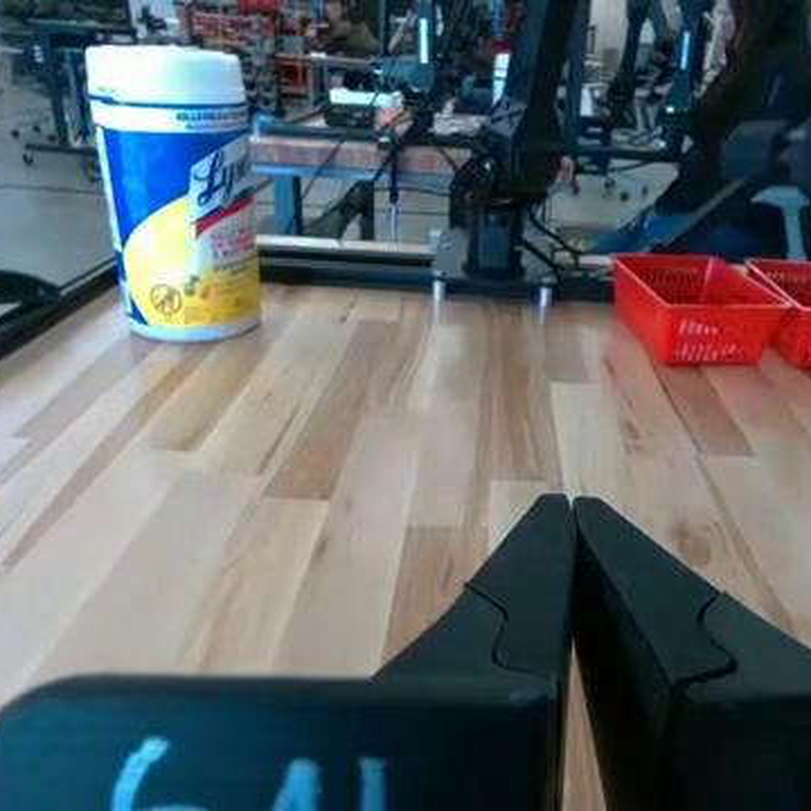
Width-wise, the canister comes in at 10.5 centimetres.
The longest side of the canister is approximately 21.3 centimetres.
